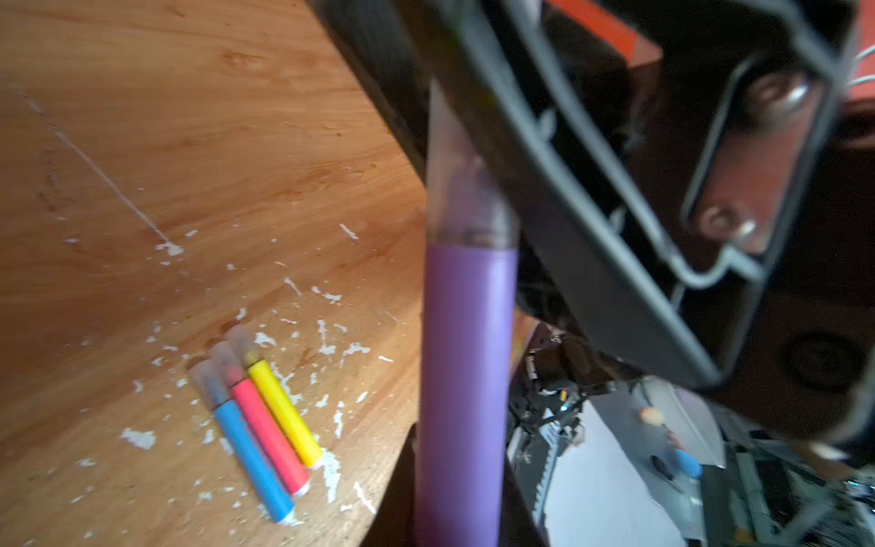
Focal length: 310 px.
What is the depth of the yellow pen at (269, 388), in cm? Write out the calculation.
True size ≈ 13.6 cm
Opposite edges: (232, 328), (318, 467)
Size in pixels = √((318 − 232)² + (467 − 328)²) = 163 px
Distance from the camera = focal length × true size / size in pixels = 310 × 13.6 / 163 = 25.9 cm
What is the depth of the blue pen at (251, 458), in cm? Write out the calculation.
True size ≈ 13.2 cm
Opposite edges: (197, 363), (287, 519)
Size in pixels = √((287 − 197)² + (519 − 363)²) = 180 px
Distance from the camera = focal length × true size / size in pixels = 310 × 13.2 / 180 = 22.7 cm
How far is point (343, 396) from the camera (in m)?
0.308
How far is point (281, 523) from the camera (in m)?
0.240
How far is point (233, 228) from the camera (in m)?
0.309
